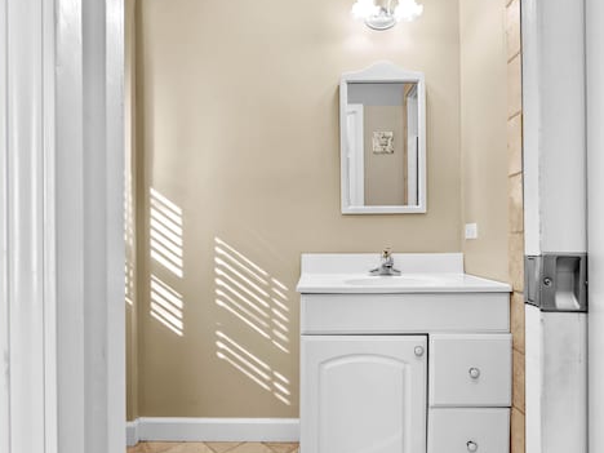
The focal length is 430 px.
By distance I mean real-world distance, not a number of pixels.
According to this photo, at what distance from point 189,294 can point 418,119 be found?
1.46 m

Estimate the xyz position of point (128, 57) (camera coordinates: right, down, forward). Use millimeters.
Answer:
(-830, -810, 2124)

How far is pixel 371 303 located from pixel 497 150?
31.5 inches

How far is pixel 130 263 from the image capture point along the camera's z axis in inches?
84.0

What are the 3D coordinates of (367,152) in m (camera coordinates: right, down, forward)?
(0.33, -0.37, 2.17)

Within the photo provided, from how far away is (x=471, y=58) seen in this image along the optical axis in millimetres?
1971

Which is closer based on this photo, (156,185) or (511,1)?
(511,1)

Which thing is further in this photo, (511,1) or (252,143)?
(252,143)

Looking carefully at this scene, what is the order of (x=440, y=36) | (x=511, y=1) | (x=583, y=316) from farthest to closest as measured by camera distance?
(x=440, y=36) > (x=511, y=1) > (x=583, y=316)

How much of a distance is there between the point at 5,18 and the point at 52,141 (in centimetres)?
12

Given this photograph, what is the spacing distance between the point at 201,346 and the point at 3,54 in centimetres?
195

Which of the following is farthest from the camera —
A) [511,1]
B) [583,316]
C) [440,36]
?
[440,36]

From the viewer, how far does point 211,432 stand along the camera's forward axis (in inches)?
85.1

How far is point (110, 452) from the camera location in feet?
1.55

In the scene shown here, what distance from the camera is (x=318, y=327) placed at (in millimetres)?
1637

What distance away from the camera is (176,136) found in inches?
87.3

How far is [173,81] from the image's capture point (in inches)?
87.3

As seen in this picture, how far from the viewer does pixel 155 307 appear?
222 cm

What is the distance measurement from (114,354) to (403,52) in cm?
208

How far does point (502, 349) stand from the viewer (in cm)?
155

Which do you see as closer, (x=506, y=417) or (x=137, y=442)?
(x=506, y=417)

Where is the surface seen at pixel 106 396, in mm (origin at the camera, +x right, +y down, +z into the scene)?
(-210, 183, 468)

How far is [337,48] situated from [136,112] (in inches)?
41.8
